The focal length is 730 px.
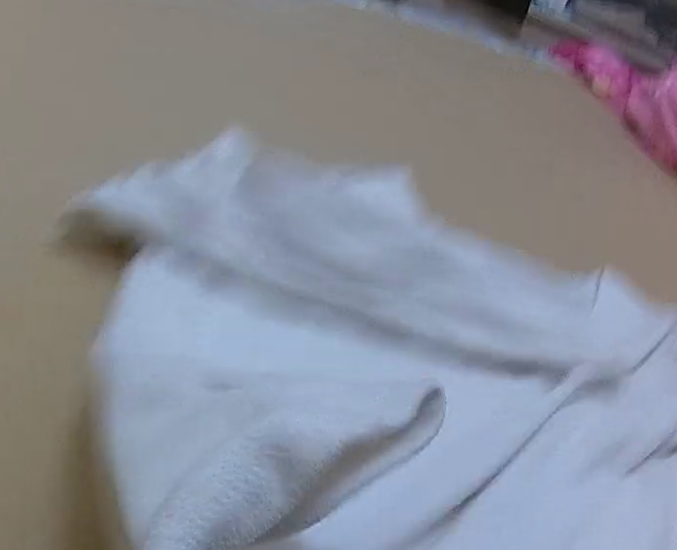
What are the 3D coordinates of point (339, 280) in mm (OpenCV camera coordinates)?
(1, 4, 513)

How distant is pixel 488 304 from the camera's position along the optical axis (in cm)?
55.8

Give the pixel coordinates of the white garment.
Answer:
(386, 381)

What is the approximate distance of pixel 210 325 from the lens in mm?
436

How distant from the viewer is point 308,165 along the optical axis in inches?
28.89

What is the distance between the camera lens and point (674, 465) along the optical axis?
476 millimetres

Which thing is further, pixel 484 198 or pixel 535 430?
pixel 484 198

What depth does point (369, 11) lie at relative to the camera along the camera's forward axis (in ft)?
4.940

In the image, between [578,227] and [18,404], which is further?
[578,227]

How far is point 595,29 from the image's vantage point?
7.567 feet

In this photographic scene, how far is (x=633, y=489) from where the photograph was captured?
1.449 ft

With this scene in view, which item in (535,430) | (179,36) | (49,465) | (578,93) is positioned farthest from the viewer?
(578,93)

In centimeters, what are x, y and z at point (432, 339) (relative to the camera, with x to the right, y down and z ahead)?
(6.4, 4.1, 49.2)

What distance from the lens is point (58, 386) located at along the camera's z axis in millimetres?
394

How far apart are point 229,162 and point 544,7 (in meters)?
2.050

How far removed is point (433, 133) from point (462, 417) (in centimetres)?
56.2

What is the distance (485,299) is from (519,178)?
1.269 feet

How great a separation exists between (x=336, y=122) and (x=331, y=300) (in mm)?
422
